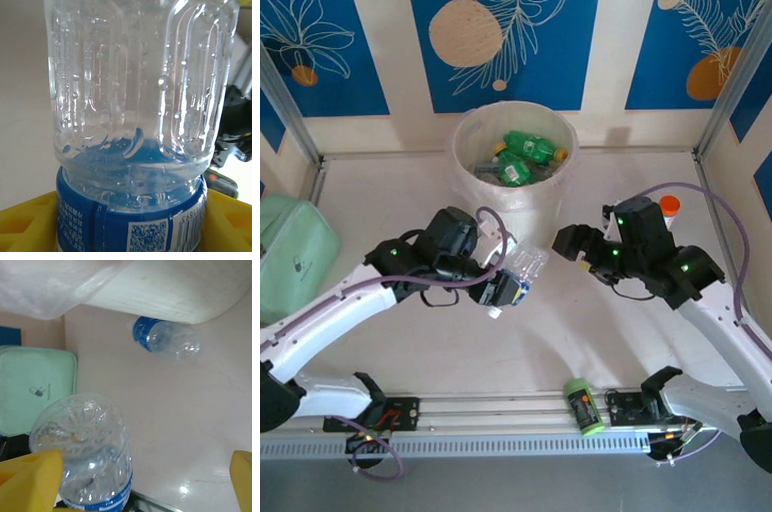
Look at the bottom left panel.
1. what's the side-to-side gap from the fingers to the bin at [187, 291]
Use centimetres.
Estimate: 4.7 cm right.
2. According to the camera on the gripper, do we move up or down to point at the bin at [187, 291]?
Up, as the camera sees it.
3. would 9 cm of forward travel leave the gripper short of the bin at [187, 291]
yes
